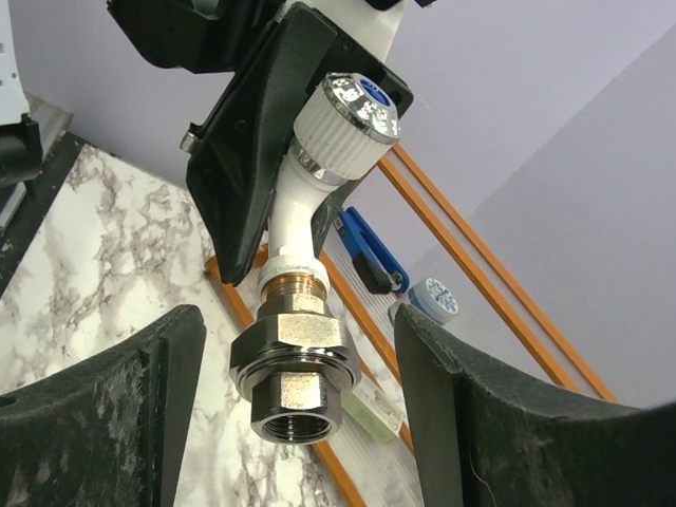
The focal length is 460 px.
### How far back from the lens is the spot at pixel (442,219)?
61.7 cm.

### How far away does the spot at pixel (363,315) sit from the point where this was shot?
57.7 cm.

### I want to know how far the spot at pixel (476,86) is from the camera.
79.1 cm.

